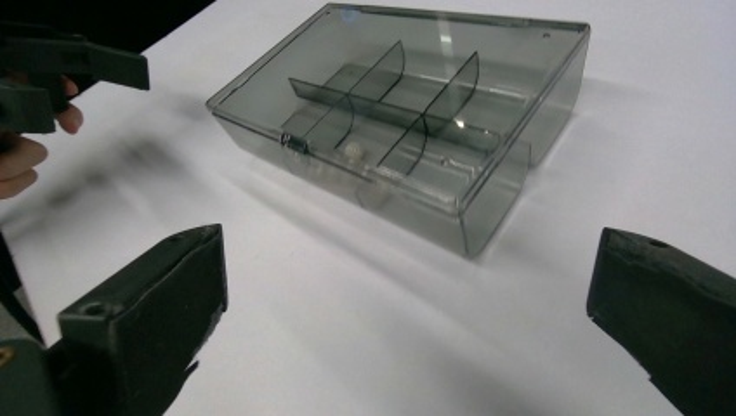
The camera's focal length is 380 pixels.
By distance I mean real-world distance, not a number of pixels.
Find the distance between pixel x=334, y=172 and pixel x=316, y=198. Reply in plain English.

Pixel x=316, y=198 lies at a distance from pixel x=334, y=172 of about 4.0 cm.

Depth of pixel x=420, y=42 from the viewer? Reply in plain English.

The distance from the camera to pixel x=420, y=42 is 25.3 cm.

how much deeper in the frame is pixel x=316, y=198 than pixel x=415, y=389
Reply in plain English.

The camera's distance to pixel x=316, y=198 is greater than its distance to pixel x=415, y=389 by 7.8 cm.

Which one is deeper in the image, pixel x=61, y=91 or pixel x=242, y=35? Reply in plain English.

Comparing how far pixel x=242, y=35 and pixel x=61, y=91 are from the camera, the farther is pixel x=242, y=35.

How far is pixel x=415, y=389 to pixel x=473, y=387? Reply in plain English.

Going straight from pixel x=415, y=389 to pixel x=473, y=387 covers 2.3 cm.

